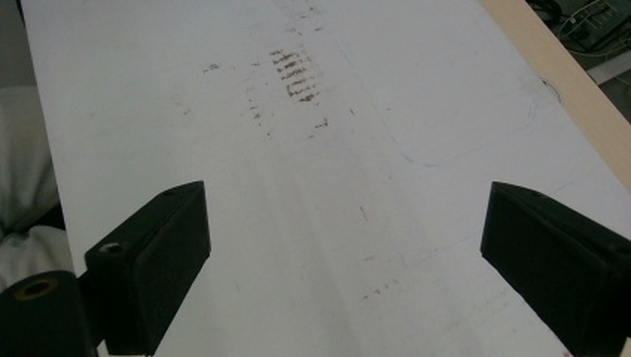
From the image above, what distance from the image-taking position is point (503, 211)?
0.280ft

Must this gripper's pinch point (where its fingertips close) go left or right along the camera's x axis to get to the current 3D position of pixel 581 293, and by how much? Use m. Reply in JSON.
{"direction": "right", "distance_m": 0.044}

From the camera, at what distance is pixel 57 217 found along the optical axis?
0.474 m

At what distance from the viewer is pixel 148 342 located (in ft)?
0.216

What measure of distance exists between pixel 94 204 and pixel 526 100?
0.446m

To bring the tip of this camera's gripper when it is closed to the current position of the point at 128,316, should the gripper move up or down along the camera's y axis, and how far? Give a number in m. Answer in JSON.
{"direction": "down", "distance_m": 0.020}

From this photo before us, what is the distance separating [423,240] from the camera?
290mm

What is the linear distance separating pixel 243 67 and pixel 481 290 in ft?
1.021

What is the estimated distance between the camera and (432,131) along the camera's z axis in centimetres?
33.2

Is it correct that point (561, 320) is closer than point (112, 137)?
Yes

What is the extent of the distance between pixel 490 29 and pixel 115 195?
0.449 meters

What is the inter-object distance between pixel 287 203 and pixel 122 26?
0.866 ft

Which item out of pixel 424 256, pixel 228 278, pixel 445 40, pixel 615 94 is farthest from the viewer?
pixel 615 94

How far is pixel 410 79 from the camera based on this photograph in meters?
0.353

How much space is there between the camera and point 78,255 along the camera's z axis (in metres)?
0.260

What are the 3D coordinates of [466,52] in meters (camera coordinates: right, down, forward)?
(0.177, -0.146, 0.375)

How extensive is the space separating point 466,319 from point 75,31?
0.469 m

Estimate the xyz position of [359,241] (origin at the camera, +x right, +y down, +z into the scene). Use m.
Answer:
(0.039, 0.056, 0.284)

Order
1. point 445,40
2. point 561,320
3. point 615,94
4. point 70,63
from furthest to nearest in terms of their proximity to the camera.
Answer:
point 615,94 > point 445,40 > point 70,63 > point 561,320

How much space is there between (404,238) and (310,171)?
0.342 feet

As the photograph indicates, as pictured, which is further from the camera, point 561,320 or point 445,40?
point 445,40

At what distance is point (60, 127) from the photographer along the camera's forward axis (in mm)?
297

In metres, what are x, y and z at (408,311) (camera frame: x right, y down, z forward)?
(0.077, 0.111, 0.267)

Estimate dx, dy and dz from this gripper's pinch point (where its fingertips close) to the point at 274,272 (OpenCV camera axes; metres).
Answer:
(-0.042, 0.072, 0.156)

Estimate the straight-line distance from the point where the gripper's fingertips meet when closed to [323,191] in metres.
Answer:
0.185

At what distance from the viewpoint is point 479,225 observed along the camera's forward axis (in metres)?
0.300

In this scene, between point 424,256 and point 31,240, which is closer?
point 424,256
